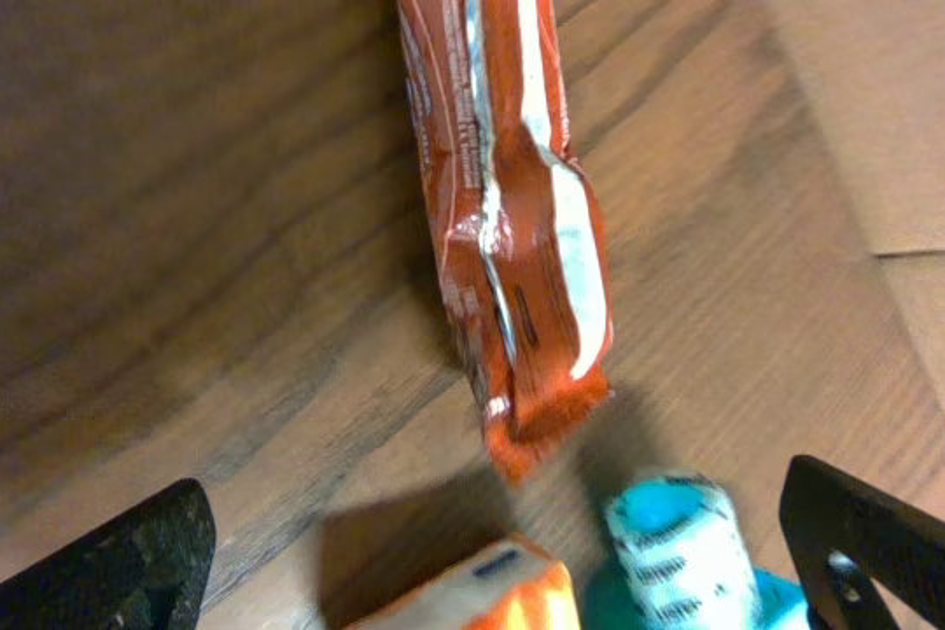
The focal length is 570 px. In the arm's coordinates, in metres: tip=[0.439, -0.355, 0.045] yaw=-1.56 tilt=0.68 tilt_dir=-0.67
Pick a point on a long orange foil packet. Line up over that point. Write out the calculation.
Long orange foil packet: at (513, 228)
Spot straight below the gripper: (391, 469)
Error right in the picture ≈ 0.016 m
Error up in the picture ≈ 0.055 m
Picture right, in the arm's axes = (cos(yaw), sin(yaw)) = (cos(-1.56), sin(-1.56)) = (0.011, -1.000)
Picture up, in the arm's axes = (-sin(yaw), cos(yaw)) = (1.000, 0.011)
Move = error right * picture right + error up * picture up = 0.016 * (0.011, -1.000) + 0.055 * (1.000, 0.011) = (0.055, -0.015) m
New position = tip + move = (0.439, -0.355) + (0.055, -0.015) = (0.494, -0.370) m
Distance to move = sqrt(0.055^2 + (-0.015)^2) = 0.057 m
Lined up before the move (within 0.02 m)? 0.057 >= 0.02, so no
